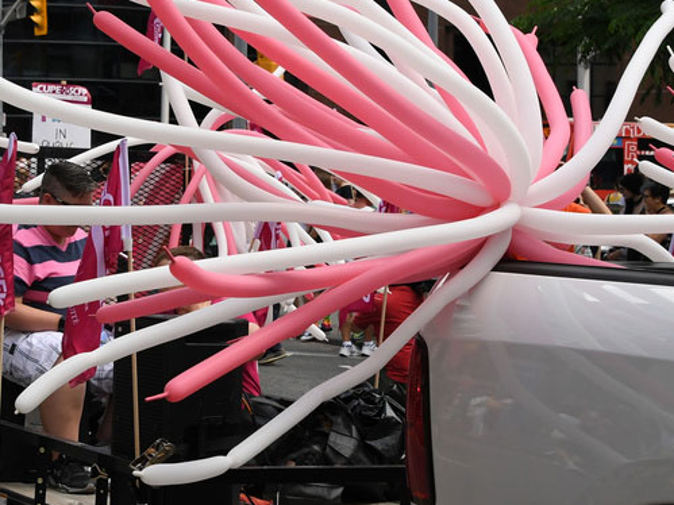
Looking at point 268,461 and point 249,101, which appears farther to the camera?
point 268,461

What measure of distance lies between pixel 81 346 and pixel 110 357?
8.39 feet

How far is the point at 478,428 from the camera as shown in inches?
124

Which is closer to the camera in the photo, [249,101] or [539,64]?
[249,101]

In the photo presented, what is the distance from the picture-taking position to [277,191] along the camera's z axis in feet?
12.0

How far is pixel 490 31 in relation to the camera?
342cm

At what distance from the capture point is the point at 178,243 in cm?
630

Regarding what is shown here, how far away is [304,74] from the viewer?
123 inches

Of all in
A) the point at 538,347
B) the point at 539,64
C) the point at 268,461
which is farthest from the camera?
the point at 268,461

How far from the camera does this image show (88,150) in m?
6.54

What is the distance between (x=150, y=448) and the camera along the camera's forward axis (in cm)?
487

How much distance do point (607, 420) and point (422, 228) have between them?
549mm

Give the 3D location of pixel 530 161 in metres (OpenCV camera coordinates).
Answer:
(0.41, -0.20, 3.23)

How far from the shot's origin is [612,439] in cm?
285

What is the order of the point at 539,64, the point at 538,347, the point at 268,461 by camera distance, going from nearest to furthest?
the point at 538,347
the point at 539,64
the point at 268,461

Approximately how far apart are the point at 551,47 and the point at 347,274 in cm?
2079

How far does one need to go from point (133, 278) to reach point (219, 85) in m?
0.44

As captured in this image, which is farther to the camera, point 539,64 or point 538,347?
point 539,64

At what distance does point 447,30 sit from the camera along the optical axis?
40.4m

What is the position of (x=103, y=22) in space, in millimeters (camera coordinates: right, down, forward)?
(-520, -513, 3297)

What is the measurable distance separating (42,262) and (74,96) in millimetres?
19988

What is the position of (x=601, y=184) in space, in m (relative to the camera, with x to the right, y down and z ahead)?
(5.68, -1.48, 32.73)

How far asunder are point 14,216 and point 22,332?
3.25m
